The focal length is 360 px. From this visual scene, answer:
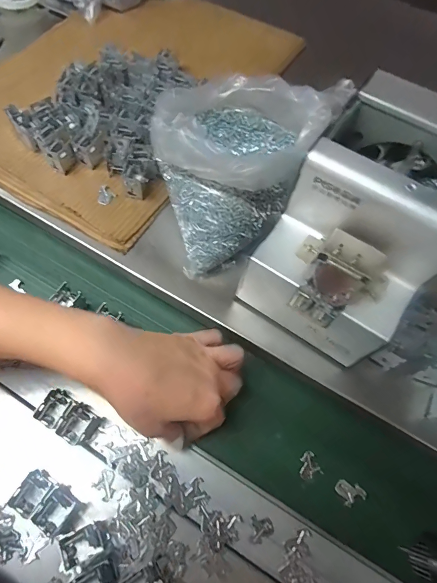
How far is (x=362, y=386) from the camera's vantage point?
0.37 m

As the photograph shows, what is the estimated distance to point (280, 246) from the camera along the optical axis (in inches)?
11.84

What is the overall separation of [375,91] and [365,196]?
0.10m

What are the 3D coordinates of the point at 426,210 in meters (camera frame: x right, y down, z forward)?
(0.135, -0.052, 0.249)

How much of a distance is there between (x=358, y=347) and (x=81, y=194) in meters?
0.32

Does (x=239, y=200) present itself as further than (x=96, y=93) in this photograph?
No

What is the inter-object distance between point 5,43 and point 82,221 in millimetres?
357

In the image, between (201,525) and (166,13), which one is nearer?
(201,525)

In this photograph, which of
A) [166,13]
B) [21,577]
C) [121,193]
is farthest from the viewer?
[166,13]

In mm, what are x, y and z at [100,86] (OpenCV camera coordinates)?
(-146, -251, 439)

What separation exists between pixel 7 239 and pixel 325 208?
1.475 ft

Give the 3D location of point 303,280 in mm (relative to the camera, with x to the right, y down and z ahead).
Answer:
(65, -8, 290)

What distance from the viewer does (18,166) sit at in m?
0.41

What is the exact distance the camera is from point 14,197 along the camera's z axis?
1.287ft

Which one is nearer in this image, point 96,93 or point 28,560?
point 28,560

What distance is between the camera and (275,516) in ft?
1.01

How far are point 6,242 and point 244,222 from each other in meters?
0.37

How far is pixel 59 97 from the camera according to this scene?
1.370 ft

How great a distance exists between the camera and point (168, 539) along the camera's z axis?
0.29 metres

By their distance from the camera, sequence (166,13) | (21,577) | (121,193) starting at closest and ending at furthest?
(21,577)
(121,193)
(166,13)

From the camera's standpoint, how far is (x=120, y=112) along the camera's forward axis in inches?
16.30

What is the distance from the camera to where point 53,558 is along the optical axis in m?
0.27

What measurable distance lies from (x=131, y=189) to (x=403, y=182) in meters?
0.26
